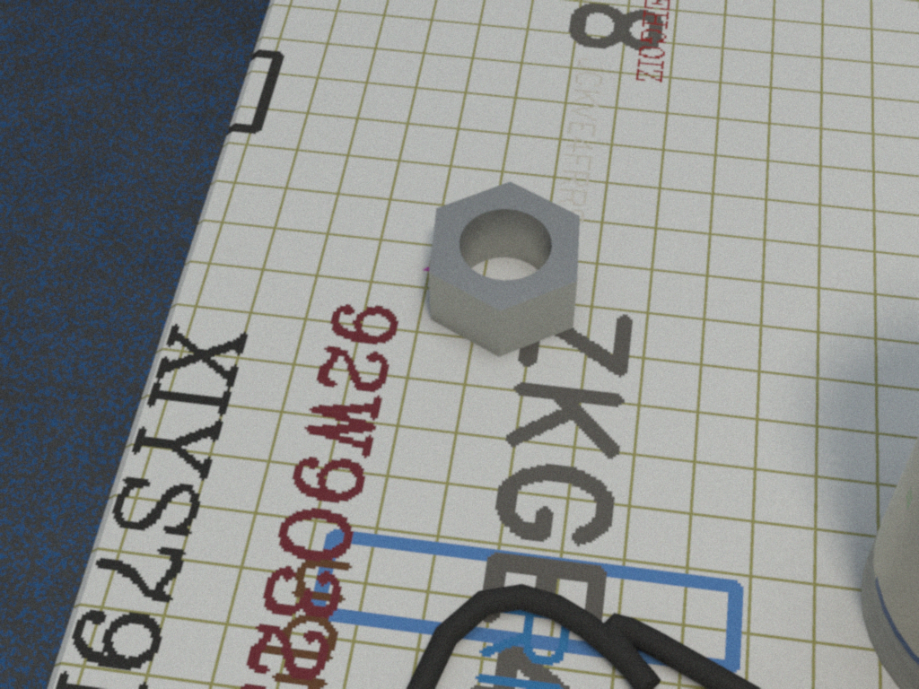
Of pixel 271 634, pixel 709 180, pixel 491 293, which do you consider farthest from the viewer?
pixel 709 180

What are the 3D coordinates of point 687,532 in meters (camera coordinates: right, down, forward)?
(0.056, 0.046, 0.381)

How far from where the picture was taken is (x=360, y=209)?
17.45 inches

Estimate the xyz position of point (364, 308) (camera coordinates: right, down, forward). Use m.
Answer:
(-0.026, -0.010, 0.422)

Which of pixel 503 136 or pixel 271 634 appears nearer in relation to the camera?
pixel 271 634

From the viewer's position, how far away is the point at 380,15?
0.49 meters

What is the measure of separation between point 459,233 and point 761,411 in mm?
92

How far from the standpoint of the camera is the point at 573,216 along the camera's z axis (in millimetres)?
414

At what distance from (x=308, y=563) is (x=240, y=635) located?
0.02 m

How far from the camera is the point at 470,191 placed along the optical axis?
0.45m

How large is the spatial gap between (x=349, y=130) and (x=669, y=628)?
0.596ft

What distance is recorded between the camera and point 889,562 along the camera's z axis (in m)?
0.34

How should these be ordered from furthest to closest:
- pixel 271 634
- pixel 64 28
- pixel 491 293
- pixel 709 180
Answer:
pixel 64 28 > pixel 709 180 > pixel 491 293 > pixel 271 634

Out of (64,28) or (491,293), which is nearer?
(491,293)

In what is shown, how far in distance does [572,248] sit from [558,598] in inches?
3.78

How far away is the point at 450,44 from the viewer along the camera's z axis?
0.48m

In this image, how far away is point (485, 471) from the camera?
1.284 feet

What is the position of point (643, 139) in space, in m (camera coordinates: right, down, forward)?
(0.054, -0.061, 0.459)

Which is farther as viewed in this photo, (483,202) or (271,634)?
(483,202)

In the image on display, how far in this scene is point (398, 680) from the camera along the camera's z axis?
1.175 ft

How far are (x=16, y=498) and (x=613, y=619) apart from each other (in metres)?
1.10

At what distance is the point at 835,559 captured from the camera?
1.234 feet
